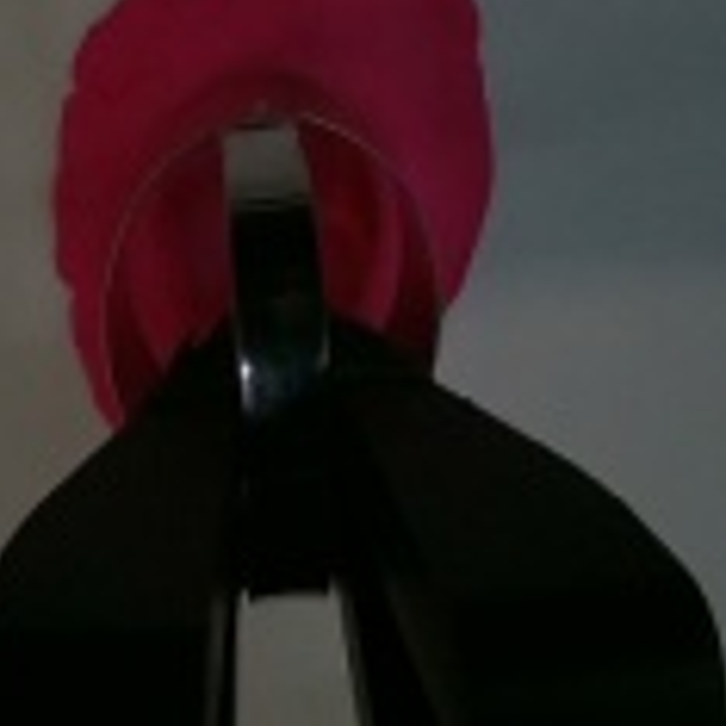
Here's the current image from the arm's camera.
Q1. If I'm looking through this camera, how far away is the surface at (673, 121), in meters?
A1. 0.227 m

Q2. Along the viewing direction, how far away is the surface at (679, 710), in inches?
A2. 3.0 in

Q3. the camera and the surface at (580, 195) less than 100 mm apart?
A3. No

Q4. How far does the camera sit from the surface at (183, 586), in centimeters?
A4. 7.9 cm

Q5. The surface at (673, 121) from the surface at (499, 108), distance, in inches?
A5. 1.6 in

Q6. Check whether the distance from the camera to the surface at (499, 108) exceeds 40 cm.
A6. No

